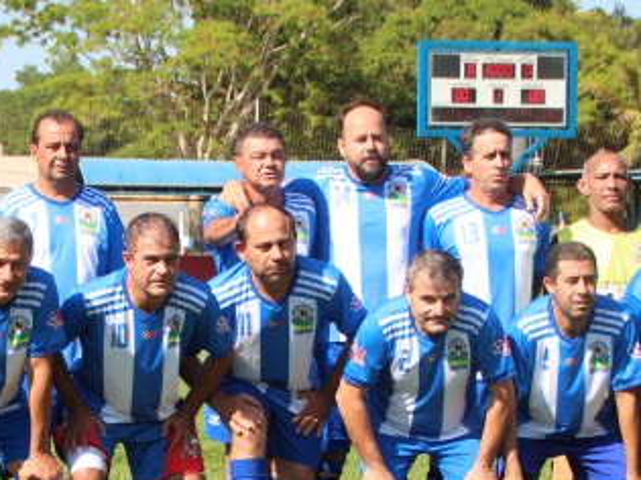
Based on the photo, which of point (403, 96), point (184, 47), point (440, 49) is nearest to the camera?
point (440, 49)

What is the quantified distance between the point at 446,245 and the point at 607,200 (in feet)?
2.54

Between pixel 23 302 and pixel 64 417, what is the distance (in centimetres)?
74

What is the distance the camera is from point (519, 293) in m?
6.83

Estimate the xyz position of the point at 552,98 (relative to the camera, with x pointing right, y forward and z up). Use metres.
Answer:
(3.08, 20.51, 1.87)

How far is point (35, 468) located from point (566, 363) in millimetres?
2238

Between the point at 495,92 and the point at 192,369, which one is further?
the point at 495,92

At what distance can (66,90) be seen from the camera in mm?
39441

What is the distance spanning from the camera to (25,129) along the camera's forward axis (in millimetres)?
72392

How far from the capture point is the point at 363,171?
6.86 meters

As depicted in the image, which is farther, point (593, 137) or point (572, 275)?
point (593, 137)

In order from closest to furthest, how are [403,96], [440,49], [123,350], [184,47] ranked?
1. [123,350]
2. [440,49]
3. [184,47]
4. [403,96]

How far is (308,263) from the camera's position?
6.34 meters

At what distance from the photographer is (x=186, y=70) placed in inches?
1513

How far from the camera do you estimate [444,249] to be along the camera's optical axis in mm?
6845

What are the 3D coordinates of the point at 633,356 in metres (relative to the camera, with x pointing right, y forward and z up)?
(1.28, 6.26, -0.49)

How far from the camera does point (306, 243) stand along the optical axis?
6.83m

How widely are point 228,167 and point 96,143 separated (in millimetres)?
16636

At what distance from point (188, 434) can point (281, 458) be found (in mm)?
451

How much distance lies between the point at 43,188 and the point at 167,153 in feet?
109

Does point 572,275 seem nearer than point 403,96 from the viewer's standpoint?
Yes

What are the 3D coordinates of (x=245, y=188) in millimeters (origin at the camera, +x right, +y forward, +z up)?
(-331, 6557, 226)

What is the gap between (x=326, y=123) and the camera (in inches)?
1540
